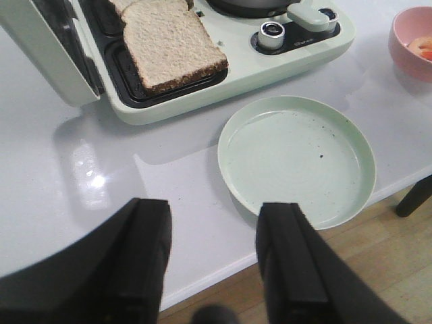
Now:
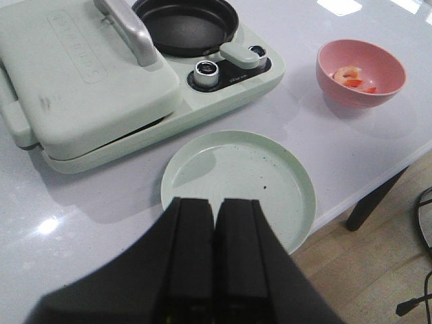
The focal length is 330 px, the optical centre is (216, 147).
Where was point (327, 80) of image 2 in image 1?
[400, 50]
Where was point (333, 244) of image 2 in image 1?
[380, 227]
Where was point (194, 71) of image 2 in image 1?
[258, 32]
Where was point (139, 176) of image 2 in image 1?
[197, 134]
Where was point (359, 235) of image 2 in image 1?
[409, 222]
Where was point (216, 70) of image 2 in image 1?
[282, 32]
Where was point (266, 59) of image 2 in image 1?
[336, 23]
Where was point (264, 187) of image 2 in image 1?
[321, 156]
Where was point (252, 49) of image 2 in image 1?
[322, 11]
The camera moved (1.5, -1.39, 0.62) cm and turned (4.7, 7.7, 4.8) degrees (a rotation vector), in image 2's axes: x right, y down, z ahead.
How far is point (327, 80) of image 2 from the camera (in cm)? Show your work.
In image 1: (400, 50)
Lens distortion: small
Without the rotation = (400, 50) rotated by (-4.7, -7.7, -4.8) degrees = (336, 72)
Shift in x = 336 − 327 = 9 px, too small to triangulate
Depth ≈ 48.8 cm
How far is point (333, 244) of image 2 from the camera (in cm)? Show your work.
In image 1: (380, 227)
Lens distortion: small
Without the rotation = (380, 227) rotated by (-4.7, -7.7, -4.8) degrees = (338, 239)
Shift in x = 338 − 333 = 5 px, too small to triangulate
Depth ≈ 125.4 cm
